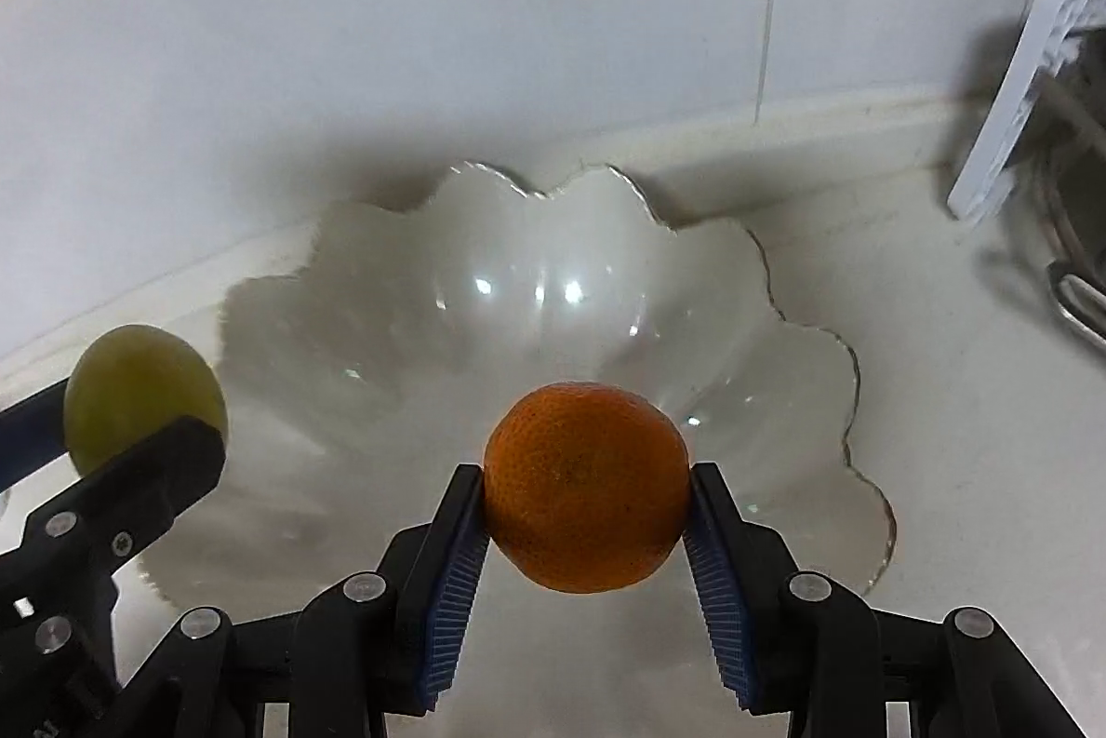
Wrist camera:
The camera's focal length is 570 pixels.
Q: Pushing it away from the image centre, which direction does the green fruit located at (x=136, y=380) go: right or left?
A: Left
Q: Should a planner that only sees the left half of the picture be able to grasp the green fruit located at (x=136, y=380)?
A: Yes
